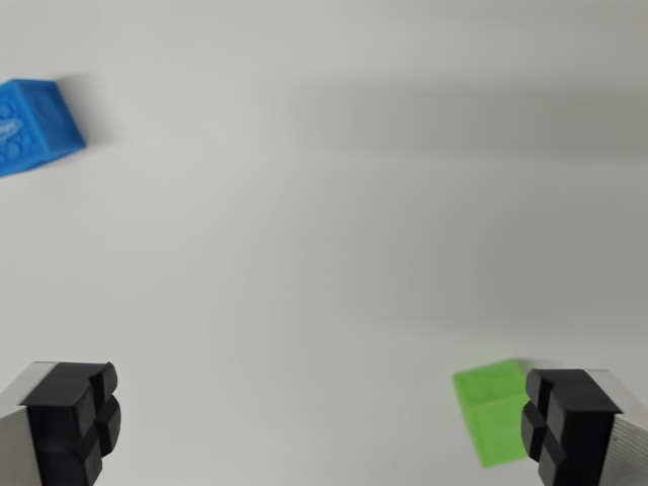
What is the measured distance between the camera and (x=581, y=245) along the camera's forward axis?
0.402 metres

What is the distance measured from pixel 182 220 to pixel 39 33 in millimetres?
166

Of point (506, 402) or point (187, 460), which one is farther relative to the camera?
point (187, 460)

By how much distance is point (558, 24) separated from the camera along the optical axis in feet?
1.180

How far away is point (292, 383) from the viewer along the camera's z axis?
17.40 inches

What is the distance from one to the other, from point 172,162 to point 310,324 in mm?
169

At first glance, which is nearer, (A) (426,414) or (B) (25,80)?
(B) (25,80)

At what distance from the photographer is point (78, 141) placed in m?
0.384

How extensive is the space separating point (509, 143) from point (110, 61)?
0.299 m

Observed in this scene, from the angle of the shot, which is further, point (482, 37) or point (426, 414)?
point (426, 414)

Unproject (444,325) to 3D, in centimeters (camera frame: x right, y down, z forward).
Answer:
(9.3, 6.7, 42.3)

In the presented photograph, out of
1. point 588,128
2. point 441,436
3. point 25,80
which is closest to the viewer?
point 25,80

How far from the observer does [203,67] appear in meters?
0.375

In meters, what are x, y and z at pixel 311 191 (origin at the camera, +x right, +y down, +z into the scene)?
(-0.016, -0.041, 0.397)

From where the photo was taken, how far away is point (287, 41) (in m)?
0.368

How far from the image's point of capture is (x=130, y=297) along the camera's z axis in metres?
0.425

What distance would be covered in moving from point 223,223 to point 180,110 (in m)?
0.090

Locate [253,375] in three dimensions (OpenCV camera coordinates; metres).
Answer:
(-0.067, 0.112, 0.441)

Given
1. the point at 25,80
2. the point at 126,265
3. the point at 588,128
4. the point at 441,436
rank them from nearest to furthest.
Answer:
the point at 25,80 → the point at 588,128 → the point at 126,265 → the point at 441,436

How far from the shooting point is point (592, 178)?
38.8cm

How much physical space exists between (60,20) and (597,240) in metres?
0.432

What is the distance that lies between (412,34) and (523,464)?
1.222 feet

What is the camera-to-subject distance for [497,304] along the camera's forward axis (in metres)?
0.417
